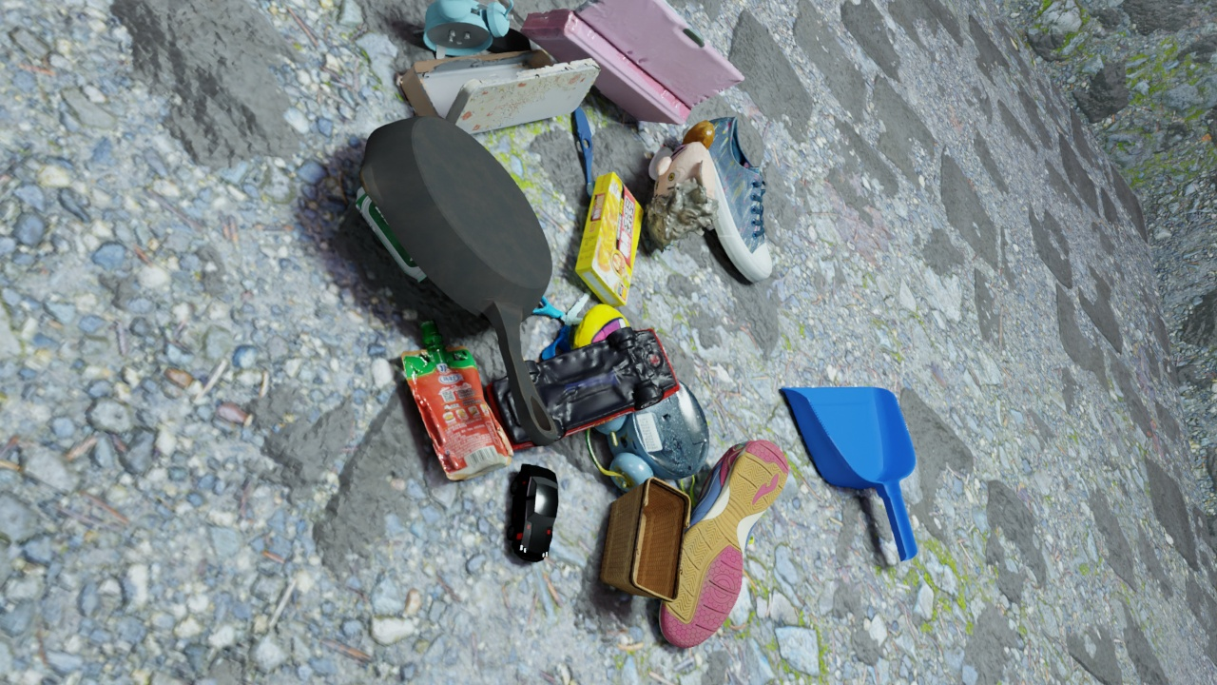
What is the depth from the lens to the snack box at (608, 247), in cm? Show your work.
Opposite edges: (619, 177), (596, 296)
Physical size parallel to the image plane ≈ 14.3 cm
Size in pixels = √((619 − 596)² + (296 − 177)²) = 121 px
Focal length ≈ 870 px
Distance = focal length × physical size ÷ size in pixels = 870 × 14.3 ÷ 121 = 102.8 cm
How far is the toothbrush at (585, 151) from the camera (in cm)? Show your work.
Opposite edges: (575, 109), (592, 195)
Physical size parallel to the image plane ≈ 10.7 cm
Size in pixels = √((592 − 575)² + (195 − 109)²) = 88 px
Distance = focal length × physical size ÷ size in pixels = 870 × 10.7 ÷ 88 = 105.8 cm
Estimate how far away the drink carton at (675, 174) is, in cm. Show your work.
Opposite edges: (658, 150), (715, 215)
Physical size parallel to the image plane ≈ 11.8 cm
Size in pixels = √((715 − 658)² + (215 − 150)²) = 86 px
Distance = focal length × physical size ÷ size in pixels = 870 × 11.8 ÷ 86 = 119.4 cm
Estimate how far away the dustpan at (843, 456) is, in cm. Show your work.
Opposite edges: (835, 387), (911, 558)
Physical size parallel to the image plane ≈ 26.2 cm
Size in pixels = √((911 − 835)² + (558 − 387)²) = 187 px
Distance = focal length × physical size ÷ size in pixels = 870 × 26.2 ÷ 187 = 121.9 cm
